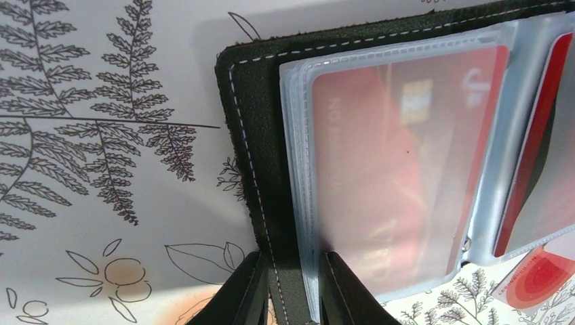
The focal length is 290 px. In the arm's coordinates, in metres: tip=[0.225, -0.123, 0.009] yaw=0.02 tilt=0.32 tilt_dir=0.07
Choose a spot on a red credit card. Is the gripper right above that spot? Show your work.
Red credit card: at (404, 112)
Where the gripper would land: (294, 267)
Offset right in the image ≈ 0.028 m
Offset up in the image ≈ 0.050 m
Image right, in the arm's axes = (cos(yaw), sin(yaw)) = (cos(0.02), sin(0.02)) = (1.000, 0.020)
Image up, in the arm's axes = (-sin(yaw), cos(yaw)) = (-0.020, 1.000)
Move = offset right * image right + offset up * image up = 0.028 * (1.000, 0.020) + 0.050 * (-0.020, 1.000) = (0.027, 0.051) m
Goal = tip + move = (0.225, -0.123) + (0.027, 0.051) = (0.252, -0.072) m
Length of the move = sqrt(0.027^2 + 0.051^2) = 0.058 m
Lined up (within 0.02 m)? 0.058 >= 0.02, so no
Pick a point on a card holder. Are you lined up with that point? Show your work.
Card holder: at (256, 67)
Where the gripper would land: (294, 267)
Offset right in the image ≈ -0.009 m
Offset up in the image ≈ 0.062 m
Image right, in the arm's axes = (cos(yaw), sin(yaw)) = (cos(0.02), sin(0.02)) = (1.000, 0.020)
Image up, in the arm's axes = (-sin(yaw), cos(yaw)) = (-0.020, 1.000)
Move = offset right * image right + offset up * image up = -0.009 * (1.000, 0.020) + 0.062 * (-0.020, 1.000) = (-0.010, 0.062) m
Goal = tip + move = (0.225, -0.123) + (-0.010, 0.062) = (0.215, -0.061) m
Length of the move = sqrt((-0.010)^2 + 0.062^2) = 0.063 m
Lined up (within 0.02 m)? 0.063 >= 0.02, so no
